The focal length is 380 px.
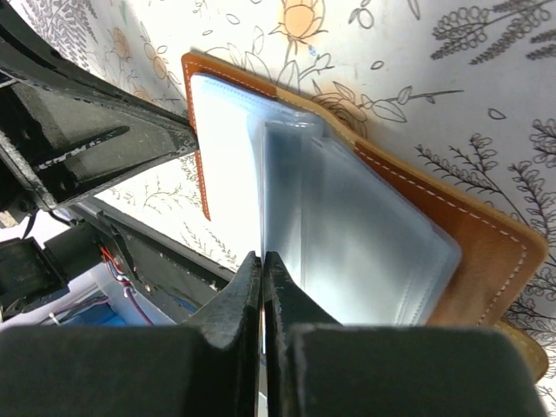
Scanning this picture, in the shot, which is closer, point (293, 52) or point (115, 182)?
point (293, 52)

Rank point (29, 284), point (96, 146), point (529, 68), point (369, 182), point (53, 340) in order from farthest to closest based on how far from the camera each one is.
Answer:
1. point (29, 284)
2. point (96, 146)
3. point (369, 182)
4. point (529, 68)
5. point (53, 340)

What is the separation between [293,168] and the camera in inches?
5.91

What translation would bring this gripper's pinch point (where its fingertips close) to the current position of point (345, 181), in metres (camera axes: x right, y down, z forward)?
(0.030, -0.030, -0.013)

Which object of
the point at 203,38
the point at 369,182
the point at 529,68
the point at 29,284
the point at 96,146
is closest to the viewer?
the point at 529,68

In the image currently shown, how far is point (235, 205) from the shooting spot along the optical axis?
20.4 centimetres

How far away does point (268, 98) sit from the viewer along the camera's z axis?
151mm

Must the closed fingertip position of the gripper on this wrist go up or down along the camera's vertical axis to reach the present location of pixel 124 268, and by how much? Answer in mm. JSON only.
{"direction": "down", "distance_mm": 57}

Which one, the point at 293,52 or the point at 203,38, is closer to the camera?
the point at 293,52

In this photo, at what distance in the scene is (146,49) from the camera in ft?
0.657

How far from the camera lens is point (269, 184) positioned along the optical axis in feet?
0.512

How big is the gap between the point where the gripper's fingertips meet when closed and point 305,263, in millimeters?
37

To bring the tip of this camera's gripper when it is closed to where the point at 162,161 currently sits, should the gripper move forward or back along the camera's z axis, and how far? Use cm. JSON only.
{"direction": "forward", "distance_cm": 5.0}

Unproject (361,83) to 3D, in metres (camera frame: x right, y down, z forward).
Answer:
(0.027, -0.040, 0.121)

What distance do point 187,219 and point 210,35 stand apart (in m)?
0.148

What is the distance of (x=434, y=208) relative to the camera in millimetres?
118

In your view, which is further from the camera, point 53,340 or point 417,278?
point 417,278

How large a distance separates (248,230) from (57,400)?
18.4 cm

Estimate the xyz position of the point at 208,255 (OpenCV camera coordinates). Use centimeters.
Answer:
(-5.2, 3.6, 28.1)

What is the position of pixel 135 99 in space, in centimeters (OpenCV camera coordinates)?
(-7.3, -5.5, 18.9)

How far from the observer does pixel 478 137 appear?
104 mm

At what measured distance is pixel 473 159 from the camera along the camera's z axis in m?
0.108

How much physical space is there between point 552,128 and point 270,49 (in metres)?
0.093

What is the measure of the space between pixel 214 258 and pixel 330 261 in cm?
13.1

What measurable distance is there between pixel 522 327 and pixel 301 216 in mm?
88

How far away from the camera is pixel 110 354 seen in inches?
1.26

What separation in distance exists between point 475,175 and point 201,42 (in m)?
0.124
